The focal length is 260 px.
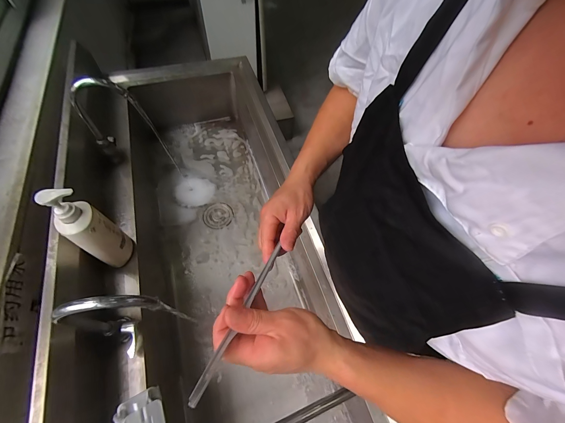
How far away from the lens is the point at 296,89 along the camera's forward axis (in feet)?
6.447

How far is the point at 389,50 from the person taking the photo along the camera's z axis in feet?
0.819

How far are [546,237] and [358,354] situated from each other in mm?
203

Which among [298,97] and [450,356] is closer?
[450,356]

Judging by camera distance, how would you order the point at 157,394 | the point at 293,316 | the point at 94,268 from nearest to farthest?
1. the point at 293,316
2. the point at 157,394
3. the point at 94,268

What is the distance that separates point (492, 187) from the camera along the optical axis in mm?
160

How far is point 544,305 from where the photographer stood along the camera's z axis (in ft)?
0.523

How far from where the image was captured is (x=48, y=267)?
0.492 metres

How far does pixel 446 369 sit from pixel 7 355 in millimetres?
676

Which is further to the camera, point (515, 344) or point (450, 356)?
point (450, 356)

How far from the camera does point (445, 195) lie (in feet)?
0.655

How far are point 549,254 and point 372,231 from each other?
14.5cm

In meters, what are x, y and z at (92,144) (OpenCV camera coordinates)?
(-0.513, -0.182, 0.694)

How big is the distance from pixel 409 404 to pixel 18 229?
2.443 ft

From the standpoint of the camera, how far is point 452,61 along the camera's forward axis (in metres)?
0.185

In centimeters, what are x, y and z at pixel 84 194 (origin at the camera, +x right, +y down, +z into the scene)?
(-54.4, -4.7, 70.4)

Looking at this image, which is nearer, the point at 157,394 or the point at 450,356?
the point at 450,356

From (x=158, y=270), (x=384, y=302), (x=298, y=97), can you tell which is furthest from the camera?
(x=298, y=97)

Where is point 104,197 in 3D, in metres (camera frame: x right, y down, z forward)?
(-0.514, -0.041, 0.741)

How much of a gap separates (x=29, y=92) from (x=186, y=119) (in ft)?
1.552

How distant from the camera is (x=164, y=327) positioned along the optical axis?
0.696 meters

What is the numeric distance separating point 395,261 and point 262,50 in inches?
61.73

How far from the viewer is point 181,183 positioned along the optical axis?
37.75 inches
